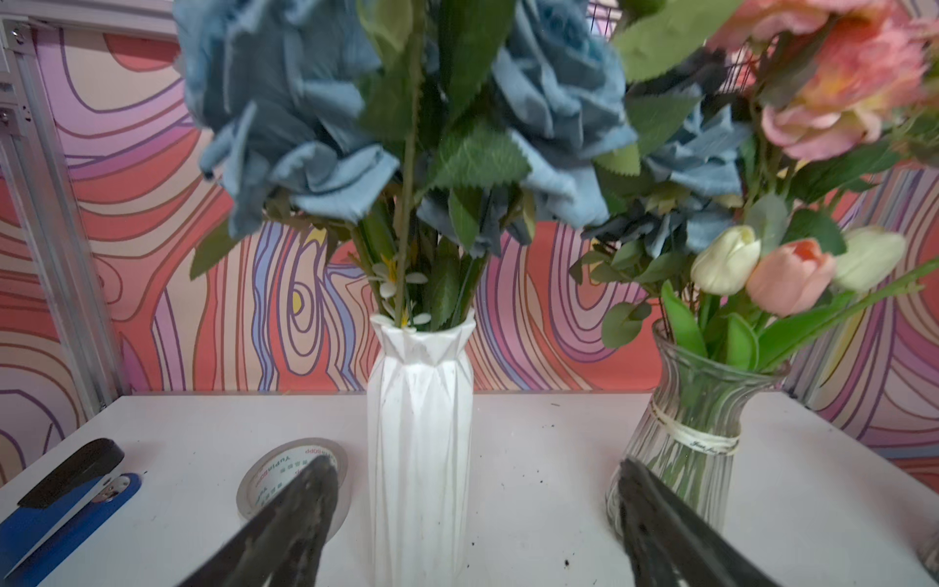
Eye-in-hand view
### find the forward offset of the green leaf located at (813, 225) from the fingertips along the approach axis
about 0.128 meters

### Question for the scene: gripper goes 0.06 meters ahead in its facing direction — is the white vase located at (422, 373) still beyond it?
yes

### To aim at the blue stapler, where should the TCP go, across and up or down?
left: 0.358 meters, then down: 0.205 meters

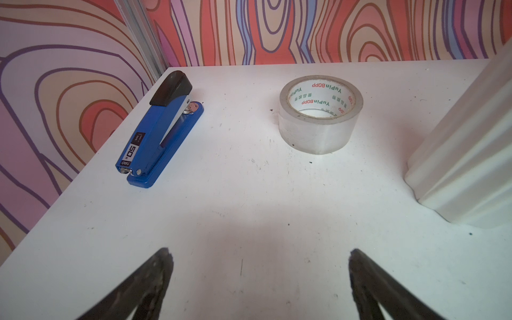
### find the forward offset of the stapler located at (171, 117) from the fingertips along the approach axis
about 0.170 meters

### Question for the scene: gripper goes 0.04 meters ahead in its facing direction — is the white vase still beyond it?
yes

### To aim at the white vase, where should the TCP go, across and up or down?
right: 0.155 meters, then up: 0.016 meters

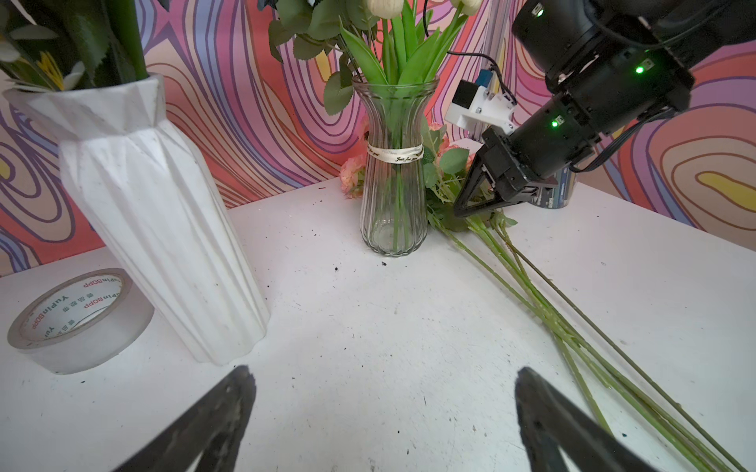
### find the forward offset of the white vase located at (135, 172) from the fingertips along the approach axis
about 0.097 meters

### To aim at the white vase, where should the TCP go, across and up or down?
left: 0.150 meters, then up: 0.046 meters

